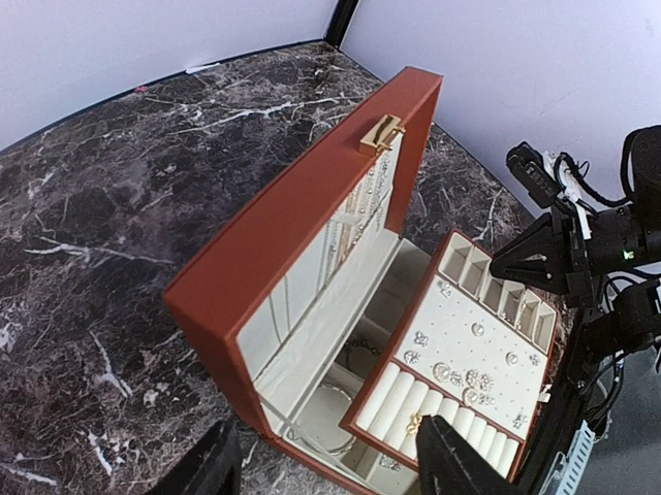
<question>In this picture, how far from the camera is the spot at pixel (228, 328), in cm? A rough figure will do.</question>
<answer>10 cm</answer>
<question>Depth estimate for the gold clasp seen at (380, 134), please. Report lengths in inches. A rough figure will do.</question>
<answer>6 in</answer>
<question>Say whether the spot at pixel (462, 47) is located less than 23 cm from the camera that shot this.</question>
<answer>no</answer>
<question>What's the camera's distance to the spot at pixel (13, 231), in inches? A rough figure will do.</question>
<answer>11 in</answer>
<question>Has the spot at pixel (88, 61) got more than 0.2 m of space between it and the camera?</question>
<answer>yes</answer>
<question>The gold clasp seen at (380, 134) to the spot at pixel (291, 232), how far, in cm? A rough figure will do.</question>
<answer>7 cm</answer>
